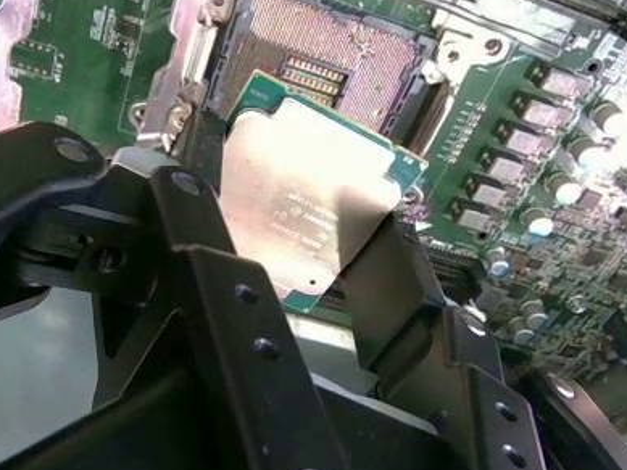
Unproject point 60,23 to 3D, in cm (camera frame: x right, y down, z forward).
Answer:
(-7.6, -6.4, 18.3)

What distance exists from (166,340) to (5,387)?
12.2 centimetres

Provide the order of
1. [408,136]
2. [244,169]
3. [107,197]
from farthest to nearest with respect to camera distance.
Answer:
[408,136], [244,169], [107,197]

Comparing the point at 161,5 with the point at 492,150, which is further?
the point at 492,150

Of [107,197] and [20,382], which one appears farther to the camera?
[20,382]

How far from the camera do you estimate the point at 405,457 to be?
0.082 metres

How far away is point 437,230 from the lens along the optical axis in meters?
0.233

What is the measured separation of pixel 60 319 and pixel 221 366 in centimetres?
15.6

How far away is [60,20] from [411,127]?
11.4 cm

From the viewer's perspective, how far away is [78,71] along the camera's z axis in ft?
0.630

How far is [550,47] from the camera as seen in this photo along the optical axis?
0.645 ft

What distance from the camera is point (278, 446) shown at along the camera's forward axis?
0.065 metres

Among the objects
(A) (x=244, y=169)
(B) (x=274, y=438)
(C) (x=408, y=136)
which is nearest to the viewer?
(B) (x=274, y=438)

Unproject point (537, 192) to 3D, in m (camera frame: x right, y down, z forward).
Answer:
(0.076, -0.015, 0.226)

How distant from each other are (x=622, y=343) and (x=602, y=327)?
13 mm

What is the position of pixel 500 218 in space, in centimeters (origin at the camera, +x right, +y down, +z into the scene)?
(6.5, -0.6, 23.1)

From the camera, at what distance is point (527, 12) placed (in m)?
0.189

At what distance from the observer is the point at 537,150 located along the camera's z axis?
0.216m

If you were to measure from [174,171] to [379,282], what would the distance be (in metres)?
0.055

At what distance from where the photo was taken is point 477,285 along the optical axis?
22.9 cm

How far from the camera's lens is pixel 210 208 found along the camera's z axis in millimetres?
105

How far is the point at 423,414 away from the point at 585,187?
0.152 metres

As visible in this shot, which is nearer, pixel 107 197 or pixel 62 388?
pixel 107 197
